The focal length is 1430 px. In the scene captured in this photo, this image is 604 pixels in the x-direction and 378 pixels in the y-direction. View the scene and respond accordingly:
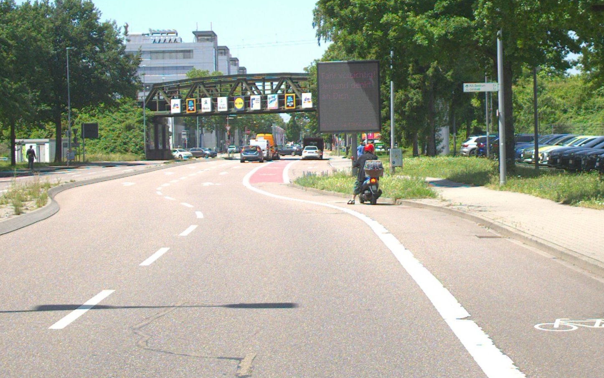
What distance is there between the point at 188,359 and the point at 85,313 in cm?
293

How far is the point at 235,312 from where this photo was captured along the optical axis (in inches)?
511

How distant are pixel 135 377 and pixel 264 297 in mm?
4875

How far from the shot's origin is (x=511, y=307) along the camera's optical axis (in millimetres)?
13257

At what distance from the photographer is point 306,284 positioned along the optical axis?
50.9 feet

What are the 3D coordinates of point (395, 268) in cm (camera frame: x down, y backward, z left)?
(96, -1752, -114)

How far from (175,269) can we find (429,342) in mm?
6899

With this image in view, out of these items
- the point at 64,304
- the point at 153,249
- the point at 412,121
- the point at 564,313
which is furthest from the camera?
the point at 412,121

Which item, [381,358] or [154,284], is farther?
[154,284]

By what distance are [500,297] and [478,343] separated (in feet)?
10.4

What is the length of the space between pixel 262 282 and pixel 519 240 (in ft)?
26.3

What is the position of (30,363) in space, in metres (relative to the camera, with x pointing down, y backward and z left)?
(1.21, -10.01, 1.88)

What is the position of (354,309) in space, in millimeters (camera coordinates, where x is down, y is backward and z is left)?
(1100, -13170, -487)

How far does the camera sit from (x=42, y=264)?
18.1 metres

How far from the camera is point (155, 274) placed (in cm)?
1668

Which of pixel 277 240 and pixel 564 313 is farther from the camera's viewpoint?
pixel 277 240

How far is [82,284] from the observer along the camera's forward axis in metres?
15.7

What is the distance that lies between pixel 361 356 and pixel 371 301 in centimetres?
345

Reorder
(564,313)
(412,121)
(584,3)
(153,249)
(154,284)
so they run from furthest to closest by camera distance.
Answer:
(412,121), (584,3), (153,249), (154,284), (564,313)

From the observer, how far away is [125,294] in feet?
47.7

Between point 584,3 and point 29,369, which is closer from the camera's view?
point 29,369

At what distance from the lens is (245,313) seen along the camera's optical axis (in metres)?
12.9

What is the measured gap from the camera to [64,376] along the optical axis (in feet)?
30.8
